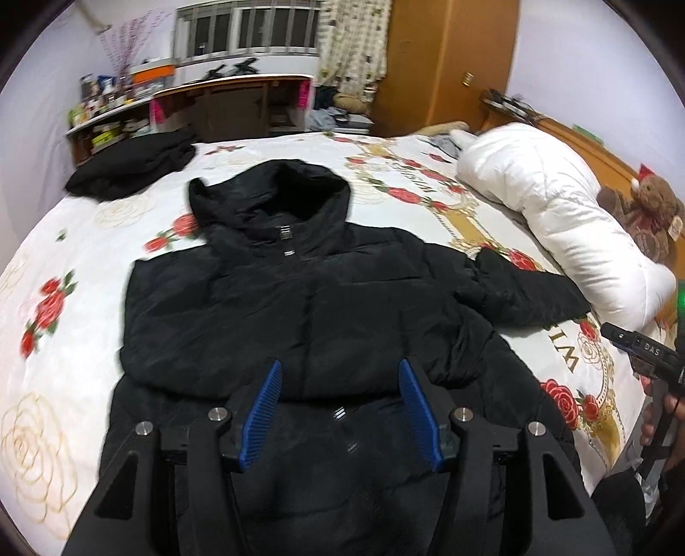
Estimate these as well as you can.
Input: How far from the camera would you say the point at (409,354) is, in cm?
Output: 23.9 centimetres.
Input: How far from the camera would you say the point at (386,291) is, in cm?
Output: 29.1 centimetres.
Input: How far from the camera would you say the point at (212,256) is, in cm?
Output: 33.5 centimetres.
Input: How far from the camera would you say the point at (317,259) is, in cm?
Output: 35.5 centimetres.
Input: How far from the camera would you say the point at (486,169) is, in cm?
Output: 66.3 centimetres.
